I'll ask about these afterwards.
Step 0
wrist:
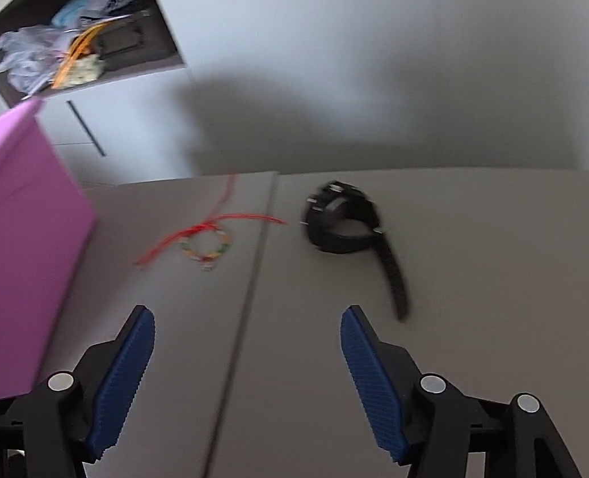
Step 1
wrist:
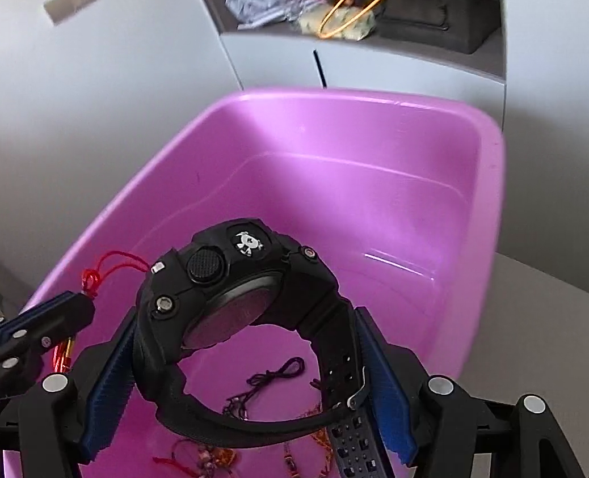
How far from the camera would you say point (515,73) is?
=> about 45.4cm
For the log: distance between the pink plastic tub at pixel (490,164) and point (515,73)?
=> about 45.7cm
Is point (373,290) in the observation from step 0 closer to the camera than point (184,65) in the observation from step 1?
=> yep
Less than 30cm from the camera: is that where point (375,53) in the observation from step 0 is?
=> nope
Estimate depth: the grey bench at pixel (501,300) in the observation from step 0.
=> about 25.5cm
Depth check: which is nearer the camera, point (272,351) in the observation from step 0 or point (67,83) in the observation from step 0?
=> point (272,351) in the observation from step 0
